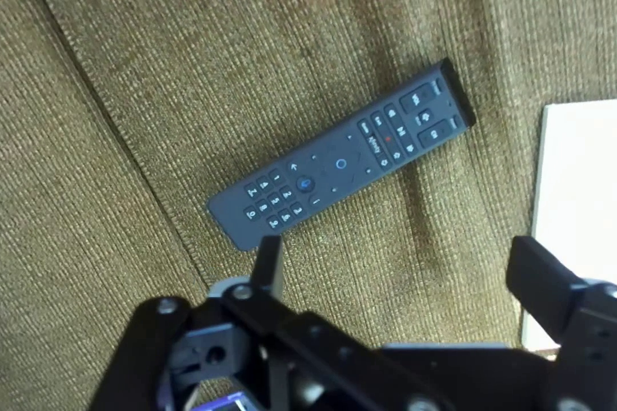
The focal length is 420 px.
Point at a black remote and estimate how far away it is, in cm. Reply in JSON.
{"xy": [341, 154], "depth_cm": 26.6}
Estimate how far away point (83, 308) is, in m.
0.316
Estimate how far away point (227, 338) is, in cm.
11.3
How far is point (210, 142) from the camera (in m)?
0.282
